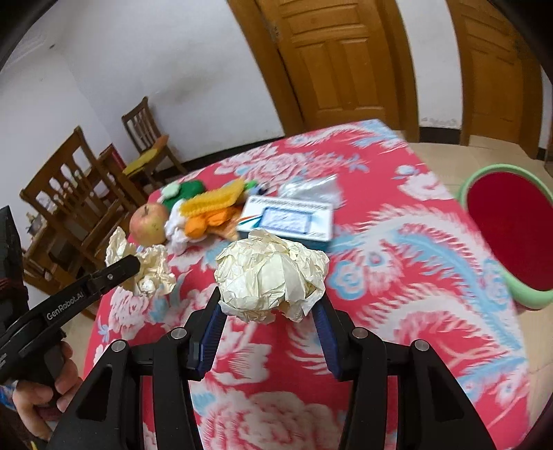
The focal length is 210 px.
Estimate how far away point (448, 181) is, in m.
0.85
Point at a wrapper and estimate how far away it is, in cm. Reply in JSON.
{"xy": [263, 272], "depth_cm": 9.8}
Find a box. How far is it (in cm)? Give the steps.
Pixel: (304, 222)
Edge pixels: (240, 215), (332, 227)
Span in pixels = √((332 - 240)² + (227 - 215)²) = 93 px
Physical span ≈ 8.9 cm
Distance from the camera = focal length · physical span / span in pixels = 210 · 8.9 / 93 = 20.1 cm
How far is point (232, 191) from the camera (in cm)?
23.8
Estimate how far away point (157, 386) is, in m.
0.05
